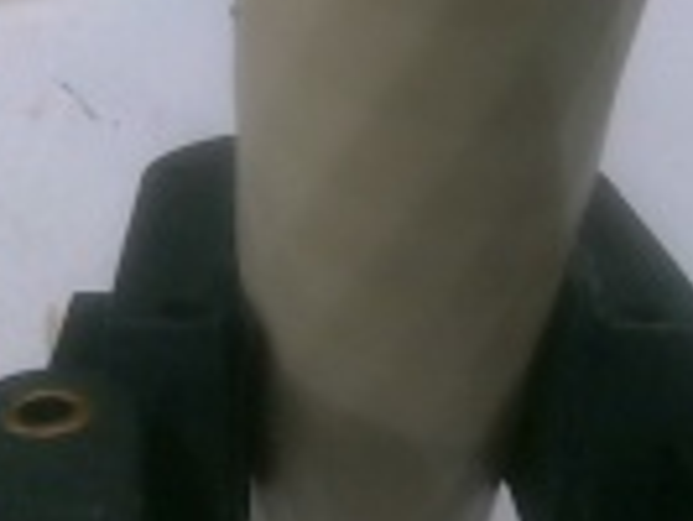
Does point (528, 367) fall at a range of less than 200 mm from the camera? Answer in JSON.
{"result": true}

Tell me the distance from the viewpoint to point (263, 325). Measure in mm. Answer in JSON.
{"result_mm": 83}

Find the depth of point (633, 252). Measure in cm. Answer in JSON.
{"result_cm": 8.7}

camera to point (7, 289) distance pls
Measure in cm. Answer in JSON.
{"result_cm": 28.2}

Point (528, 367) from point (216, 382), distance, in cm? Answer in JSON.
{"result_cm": 2.4}

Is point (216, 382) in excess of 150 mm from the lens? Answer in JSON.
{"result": false}

